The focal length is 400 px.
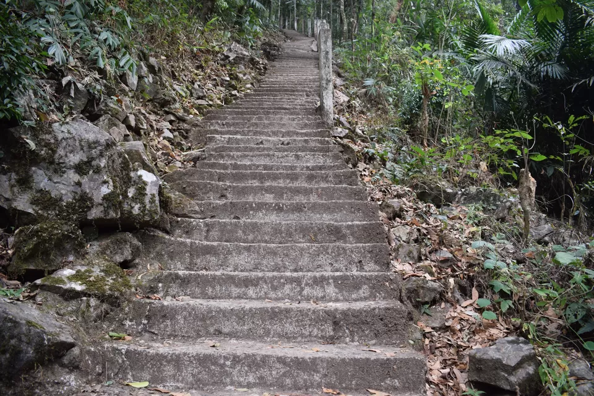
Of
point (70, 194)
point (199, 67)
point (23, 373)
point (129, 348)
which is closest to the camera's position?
point (23, 373)

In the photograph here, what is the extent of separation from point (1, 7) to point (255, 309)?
2.97 meters

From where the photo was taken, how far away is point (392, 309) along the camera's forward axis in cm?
306

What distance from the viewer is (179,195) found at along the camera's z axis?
14.0ft

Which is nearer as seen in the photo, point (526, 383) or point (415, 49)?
point (526, 383)

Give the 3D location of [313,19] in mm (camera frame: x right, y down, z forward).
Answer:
(1160, -12626, 27984)

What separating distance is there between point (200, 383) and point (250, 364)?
1.13 feet

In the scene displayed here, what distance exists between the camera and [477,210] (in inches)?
173

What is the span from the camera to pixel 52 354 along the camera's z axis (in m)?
2.41

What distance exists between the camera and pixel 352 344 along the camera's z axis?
2973 mm

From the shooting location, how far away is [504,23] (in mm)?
14086

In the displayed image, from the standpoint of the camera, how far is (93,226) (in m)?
3.35

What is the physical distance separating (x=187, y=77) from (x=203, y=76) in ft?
2.13

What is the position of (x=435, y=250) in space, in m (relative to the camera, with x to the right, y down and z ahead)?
(1.33, 0.50, 3.79)

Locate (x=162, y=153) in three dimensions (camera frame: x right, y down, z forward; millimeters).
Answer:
(-1774, -591, 5215)

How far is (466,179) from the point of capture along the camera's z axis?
523cm

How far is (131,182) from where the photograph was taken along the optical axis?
3.53 metres

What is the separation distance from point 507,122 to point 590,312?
4604mm

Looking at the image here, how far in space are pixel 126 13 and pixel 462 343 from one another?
18.1ft

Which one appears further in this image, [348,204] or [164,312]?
[348,204]

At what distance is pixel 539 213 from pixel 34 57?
5.75 meters

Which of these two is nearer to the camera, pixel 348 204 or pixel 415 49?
pixel 348 204

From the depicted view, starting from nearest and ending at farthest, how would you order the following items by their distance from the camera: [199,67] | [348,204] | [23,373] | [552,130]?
1. [23,373]
2. [348,204]
3. [552,130]
4. [199,67]
